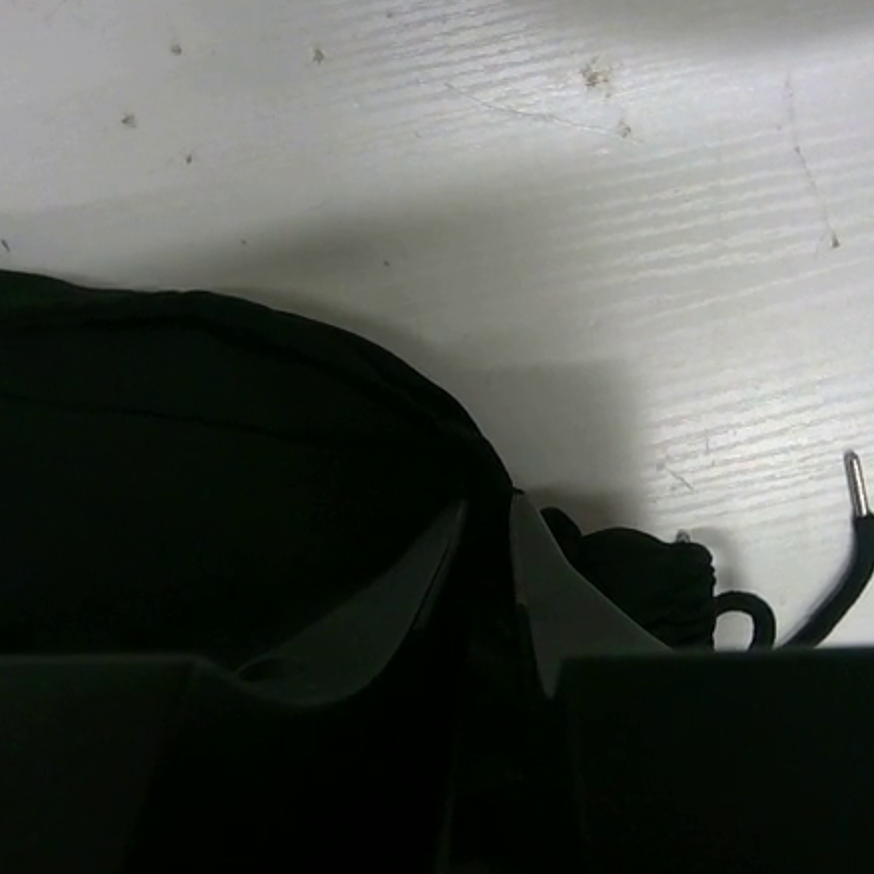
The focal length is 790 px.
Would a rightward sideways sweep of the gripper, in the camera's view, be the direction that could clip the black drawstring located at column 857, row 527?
Yes.
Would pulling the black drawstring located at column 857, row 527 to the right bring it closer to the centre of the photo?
No.
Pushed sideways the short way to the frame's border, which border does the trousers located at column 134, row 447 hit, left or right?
Left.
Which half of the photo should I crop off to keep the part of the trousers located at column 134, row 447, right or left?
Right.
